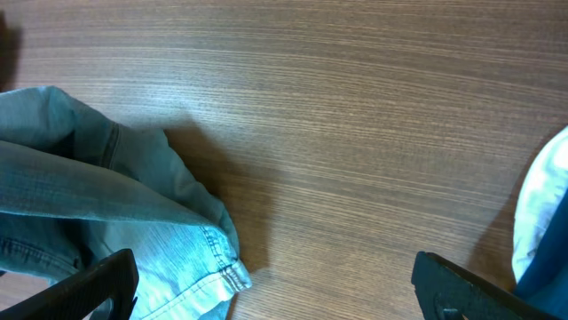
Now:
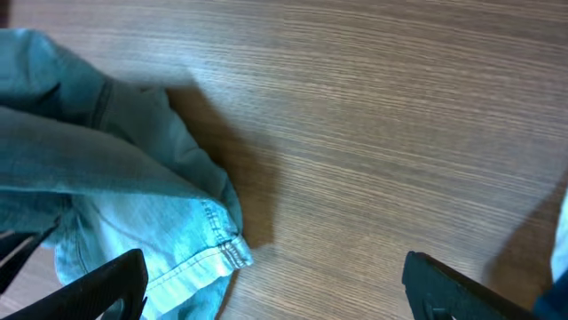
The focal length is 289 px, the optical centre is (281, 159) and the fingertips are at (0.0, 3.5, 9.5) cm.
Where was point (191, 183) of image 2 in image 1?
[191, 210]
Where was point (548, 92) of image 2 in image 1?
[492, 120]
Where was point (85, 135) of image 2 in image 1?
[94, 169]
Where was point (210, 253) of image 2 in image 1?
[212, 279]
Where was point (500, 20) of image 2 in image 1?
[446, 62]
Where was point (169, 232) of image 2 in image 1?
[174, 261]
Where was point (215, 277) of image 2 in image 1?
[216, 302]
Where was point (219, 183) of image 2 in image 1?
[217, 212]
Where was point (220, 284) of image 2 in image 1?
[221, 309]
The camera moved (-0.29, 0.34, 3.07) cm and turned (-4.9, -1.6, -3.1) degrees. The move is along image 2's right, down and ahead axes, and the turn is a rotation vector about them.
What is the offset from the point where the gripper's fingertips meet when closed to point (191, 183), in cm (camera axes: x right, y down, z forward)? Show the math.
In image 1: (191, 210)
Lens distortion: small
With the camera's turn undone = (191, 210) rotated by (4.9, 1.6, 3.1) degrees = (199, 180)
Parallax in x = 199 − 191 = 8 px, too small to triangulate
Estimated depth ≈ 26.6 cm
Right of the camera = (x − centre x) × depth ÷ focal length = (191 − 281) × 26.6 ÷ 289 = -8.3 cm
Down from the camera = (y − centre y) × depth ÷ focal length = (183 − 159) × 26.6 ÷ 289 = 2.2 cm
Offset = (right, down, depth) − fingertips = (-8.3, 2.2, 26.6) − (0.0, 3.5, 9.5) = (-8.3, -1.3, 17.1) cm
Is that point where the fingertips would close? no
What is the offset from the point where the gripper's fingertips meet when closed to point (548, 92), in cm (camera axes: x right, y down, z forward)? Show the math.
In image 1: (492, 120)
Lens distortion: small
With the camera's turn undone = (492, 120) rotated by (4.9, 1.6, 3.1) degrees = (510, 106)
Parallax in x = 510 − 548 = -38 px
Pixels from centre = 510 − 281 = 229 px
Depth = (focal length × move right − pixels from centre × move ahead) ÷ parallax = (289 × (-0.29) − 229 × 3.07) ÷ (-38) = (-83.81 − 703.03) ÷ (-38) = -786.84 ÷ (-38) = 20.7 cm
Right of the camera ≈ 19.4 cm
Down from the camera ≈ -4.8 cm
Offset = (right, down, depth) − fingertips = (19.4, -4.8, 20.7) − (0.0, 3.5, 9.5) = (19.4, -8.3, 11.2) cm
Is that point where the fingertips would close? no
